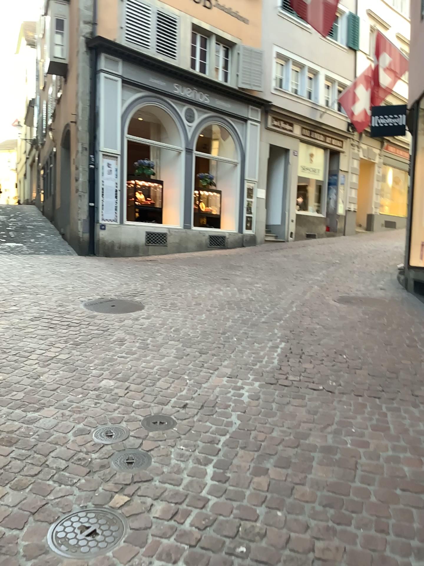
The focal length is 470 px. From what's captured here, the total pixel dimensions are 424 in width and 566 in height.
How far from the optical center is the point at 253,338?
4.46 meters

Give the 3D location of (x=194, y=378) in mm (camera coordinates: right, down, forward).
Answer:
(-122, 735, 3416)

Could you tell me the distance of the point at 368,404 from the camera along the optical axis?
2955 millimetres

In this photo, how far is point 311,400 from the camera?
119 inches

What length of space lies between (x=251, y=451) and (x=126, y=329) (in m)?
2.32

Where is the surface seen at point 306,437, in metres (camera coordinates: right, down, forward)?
(0.52, 0.87, 2.55)

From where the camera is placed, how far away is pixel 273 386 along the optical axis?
3.27 meters

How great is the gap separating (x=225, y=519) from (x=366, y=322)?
3.48m

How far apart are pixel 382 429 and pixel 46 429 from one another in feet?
6.09

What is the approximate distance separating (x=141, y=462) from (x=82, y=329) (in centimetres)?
226

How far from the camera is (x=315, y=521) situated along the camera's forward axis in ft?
6.17

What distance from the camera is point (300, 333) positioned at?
181 inches

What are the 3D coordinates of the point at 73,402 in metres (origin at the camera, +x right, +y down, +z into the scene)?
(-0.85, 0.77, 2.89)

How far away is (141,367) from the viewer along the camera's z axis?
3.56 meters

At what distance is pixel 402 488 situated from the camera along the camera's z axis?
2.10m

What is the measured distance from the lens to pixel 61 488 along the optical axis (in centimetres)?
208

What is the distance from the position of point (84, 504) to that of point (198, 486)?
500 millimetres
